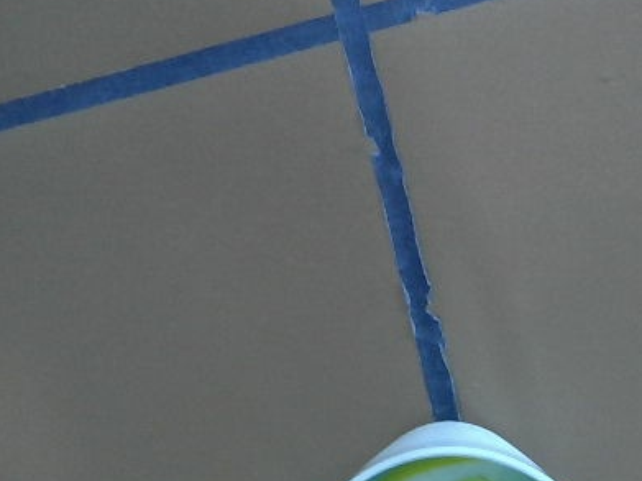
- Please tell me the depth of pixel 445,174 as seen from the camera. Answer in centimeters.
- 25.6 centimeters
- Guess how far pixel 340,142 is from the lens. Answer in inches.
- 10.3 inches
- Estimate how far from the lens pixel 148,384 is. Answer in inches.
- 10.6 inches
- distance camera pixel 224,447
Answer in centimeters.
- 26.5 centimeters
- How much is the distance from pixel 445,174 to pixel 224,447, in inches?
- 4.7 inches
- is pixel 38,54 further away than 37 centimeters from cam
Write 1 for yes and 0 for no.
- 0
